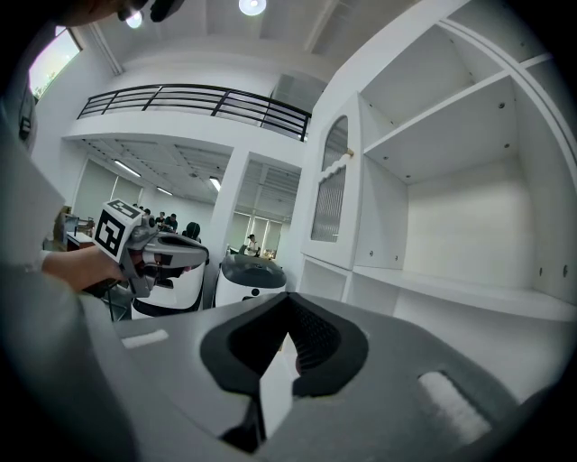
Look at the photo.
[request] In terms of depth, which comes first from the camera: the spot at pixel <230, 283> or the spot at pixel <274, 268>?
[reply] The spot at pixel <230, 283>.
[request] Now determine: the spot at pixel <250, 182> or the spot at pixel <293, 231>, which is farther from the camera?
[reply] The spot at pixel <250, 182> is the more distant one.
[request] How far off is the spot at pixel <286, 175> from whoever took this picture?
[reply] Around 2.34m.
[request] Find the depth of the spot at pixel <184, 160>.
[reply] The spot at pixel <184, 160> sits about 2.23m away.
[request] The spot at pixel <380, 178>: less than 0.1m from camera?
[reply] no
